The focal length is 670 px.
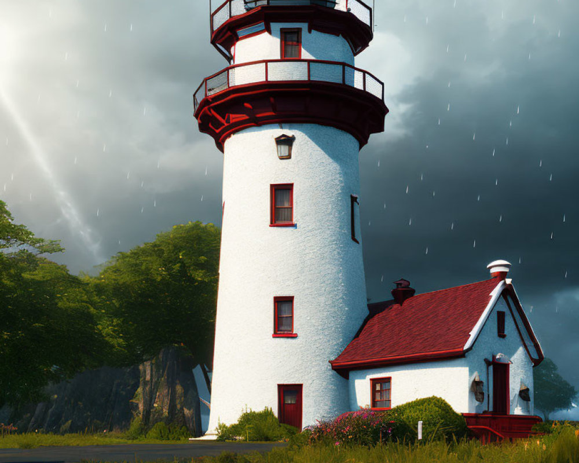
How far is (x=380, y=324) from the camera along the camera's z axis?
2841 cm

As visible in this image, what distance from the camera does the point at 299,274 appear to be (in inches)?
1089

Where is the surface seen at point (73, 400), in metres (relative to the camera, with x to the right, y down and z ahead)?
(-16.09, 12.63, 50.06)

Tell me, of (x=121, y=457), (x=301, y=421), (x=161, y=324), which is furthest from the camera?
(x=161, y=324)

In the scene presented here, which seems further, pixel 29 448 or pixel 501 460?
pixel 29 448

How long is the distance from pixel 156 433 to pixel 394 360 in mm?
17847

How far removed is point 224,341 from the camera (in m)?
28.5

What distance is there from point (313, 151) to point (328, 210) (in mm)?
2638

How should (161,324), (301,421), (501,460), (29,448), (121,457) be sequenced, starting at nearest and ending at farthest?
(501,460) < (121,457) < (29,448) < (301,421) < (161,324)

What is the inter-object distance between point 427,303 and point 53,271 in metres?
21.4

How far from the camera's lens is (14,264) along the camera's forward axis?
100 ft

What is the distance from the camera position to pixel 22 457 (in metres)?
16.8

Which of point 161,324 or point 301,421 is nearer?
point 301,421

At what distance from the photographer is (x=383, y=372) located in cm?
2580

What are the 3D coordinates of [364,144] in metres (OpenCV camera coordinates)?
(3.55, -4.13, 31.78)

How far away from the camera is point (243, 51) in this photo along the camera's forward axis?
30.5 metres

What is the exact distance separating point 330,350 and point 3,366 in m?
14.4

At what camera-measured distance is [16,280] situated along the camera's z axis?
29.2 meters

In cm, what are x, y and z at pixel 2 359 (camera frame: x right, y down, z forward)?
(-1259, 563, 2945)

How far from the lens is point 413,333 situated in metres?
25.9

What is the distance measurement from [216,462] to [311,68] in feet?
64.1

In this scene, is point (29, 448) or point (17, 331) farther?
point (17, 331)

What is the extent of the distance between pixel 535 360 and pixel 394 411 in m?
7.13
